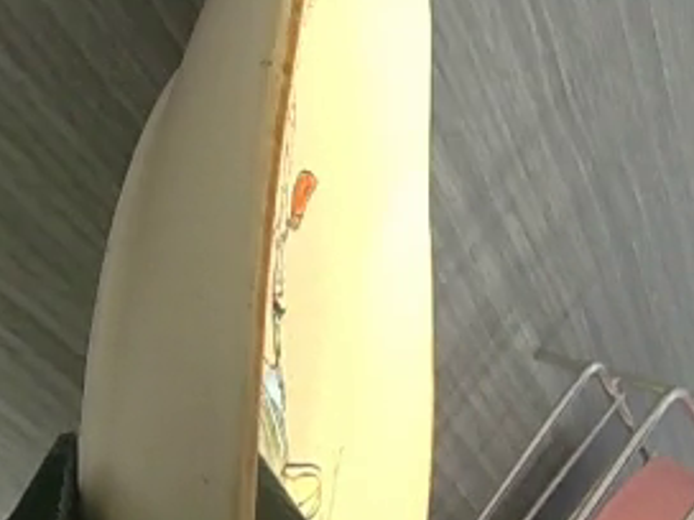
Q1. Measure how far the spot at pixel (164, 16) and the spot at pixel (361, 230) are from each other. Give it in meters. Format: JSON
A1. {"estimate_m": 0.062}

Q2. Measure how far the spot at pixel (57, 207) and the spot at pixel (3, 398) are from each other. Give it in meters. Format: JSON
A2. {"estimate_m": 0.042}

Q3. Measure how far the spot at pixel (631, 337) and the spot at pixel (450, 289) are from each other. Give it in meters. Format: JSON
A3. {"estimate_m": 0.125}

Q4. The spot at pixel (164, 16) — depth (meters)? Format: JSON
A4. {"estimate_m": 0.192}

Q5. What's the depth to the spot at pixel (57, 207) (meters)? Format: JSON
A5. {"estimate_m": 0.189}

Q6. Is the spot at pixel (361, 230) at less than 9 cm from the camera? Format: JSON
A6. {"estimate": false}

